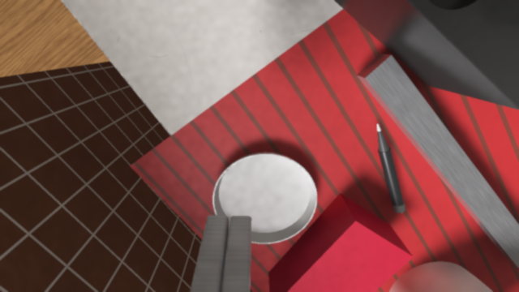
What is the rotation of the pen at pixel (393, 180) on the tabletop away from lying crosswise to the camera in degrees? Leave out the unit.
68
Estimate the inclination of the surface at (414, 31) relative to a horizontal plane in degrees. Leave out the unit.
90
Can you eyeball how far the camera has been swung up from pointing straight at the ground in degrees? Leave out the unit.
21
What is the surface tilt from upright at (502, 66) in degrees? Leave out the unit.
90
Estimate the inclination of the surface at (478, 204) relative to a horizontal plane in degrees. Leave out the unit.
0
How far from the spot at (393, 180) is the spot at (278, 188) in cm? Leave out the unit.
9.7
